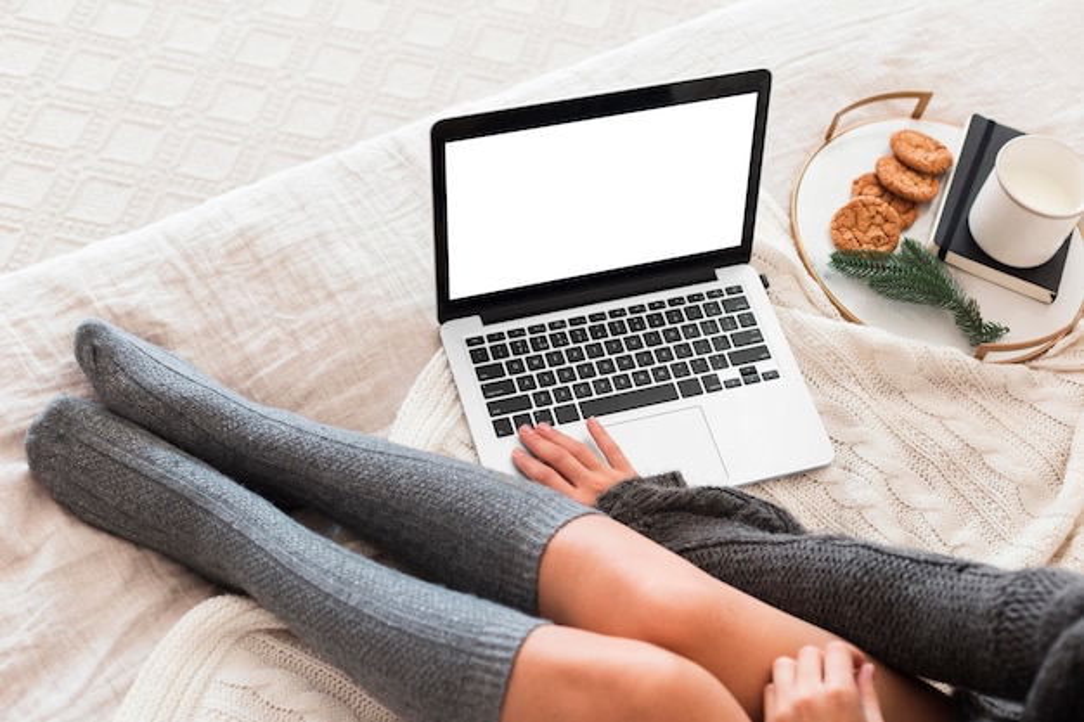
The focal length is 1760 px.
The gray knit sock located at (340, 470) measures 0.11m across.
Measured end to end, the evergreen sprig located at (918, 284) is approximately 0.18m.
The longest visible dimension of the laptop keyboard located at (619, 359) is 0.27m.
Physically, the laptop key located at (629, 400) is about 0.09m in length.
